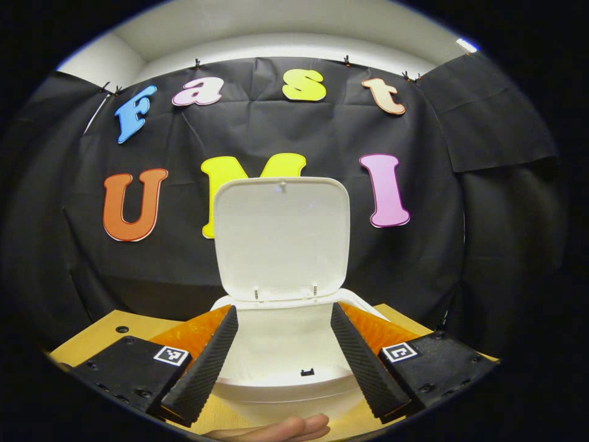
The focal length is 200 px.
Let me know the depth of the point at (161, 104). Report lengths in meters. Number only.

0.532

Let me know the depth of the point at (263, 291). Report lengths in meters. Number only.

0.272

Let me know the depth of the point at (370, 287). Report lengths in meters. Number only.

0.699

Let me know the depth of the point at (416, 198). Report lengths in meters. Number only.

0.661

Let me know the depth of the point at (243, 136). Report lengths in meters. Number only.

0.618

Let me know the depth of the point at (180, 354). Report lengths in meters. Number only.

0.057

